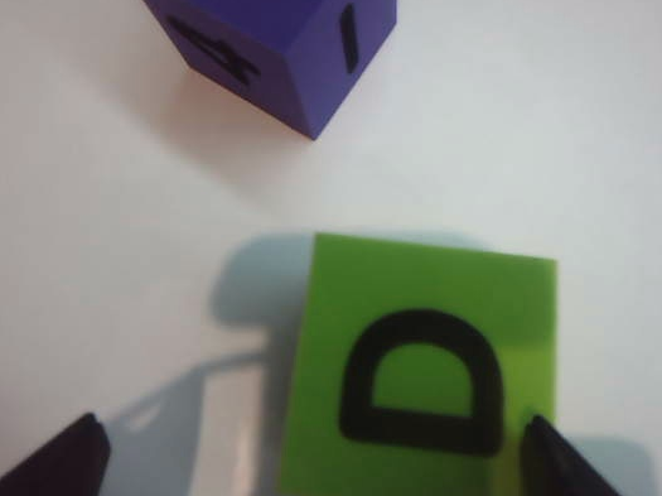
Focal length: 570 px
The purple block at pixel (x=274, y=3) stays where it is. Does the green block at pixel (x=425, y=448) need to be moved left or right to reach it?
left
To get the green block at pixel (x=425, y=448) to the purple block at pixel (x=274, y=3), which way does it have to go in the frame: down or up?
up
